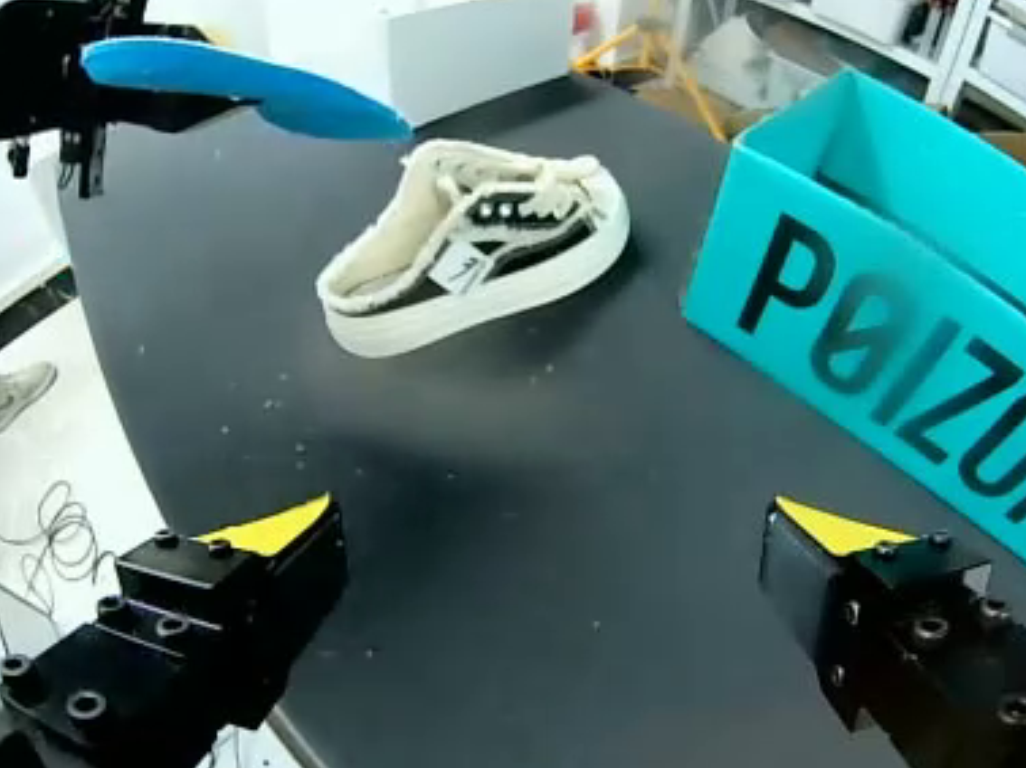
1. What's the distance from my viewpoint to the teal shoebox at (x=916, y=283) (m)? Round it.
0.29 metres
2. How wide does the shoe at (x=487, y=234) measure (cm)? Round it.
14 centimetres
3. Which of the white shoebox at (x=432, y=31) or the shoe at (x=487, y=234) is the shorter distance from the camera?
the shoe
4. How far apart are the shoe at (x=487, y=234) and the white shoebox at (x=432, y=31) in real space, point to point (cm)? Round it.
32 centimetres
